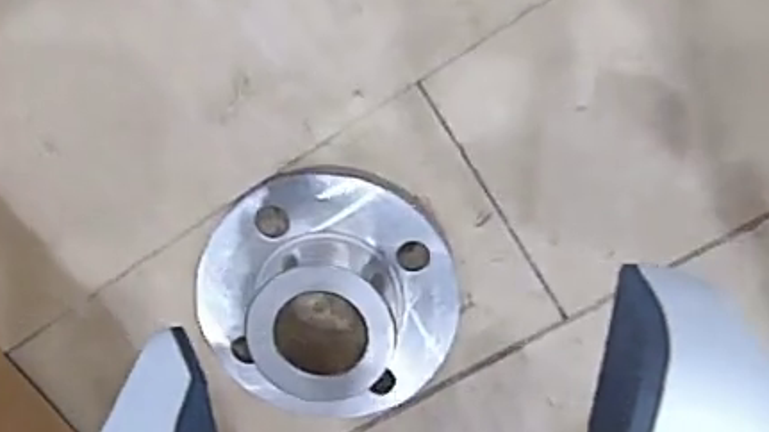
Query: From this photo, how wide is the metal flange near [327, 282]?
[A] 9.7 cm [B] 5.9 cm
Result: B
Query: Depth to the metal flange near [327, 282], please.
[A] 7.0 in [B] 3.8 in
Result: A
